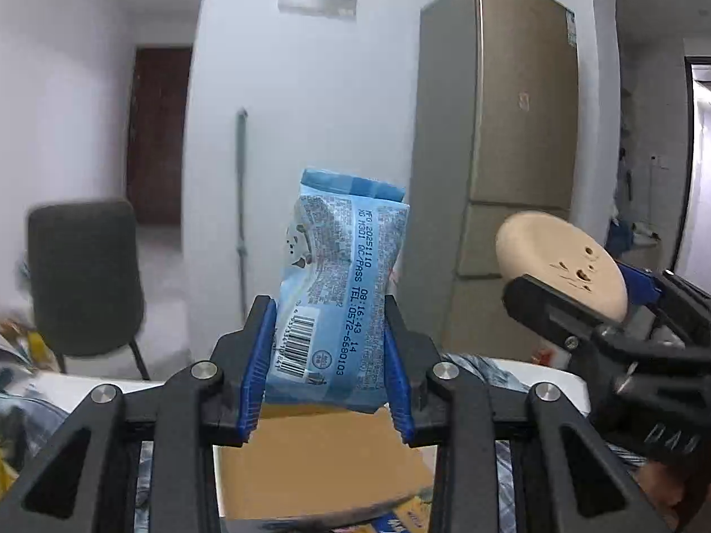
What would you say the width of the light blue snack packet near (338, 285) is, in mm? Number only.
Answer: 34
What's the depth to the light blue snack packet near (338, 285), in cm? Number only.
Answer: 11.0
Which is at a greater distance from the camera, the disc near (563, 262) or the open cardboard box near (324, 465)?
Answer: open cardboard box
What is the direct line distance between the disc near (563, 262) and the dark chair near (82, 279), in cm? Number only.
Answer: 108.4
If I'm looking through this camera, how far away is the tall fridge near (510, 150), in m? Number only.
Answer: 1.002
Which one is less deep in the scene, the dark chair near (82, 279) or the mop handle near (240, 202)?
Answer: dark chair
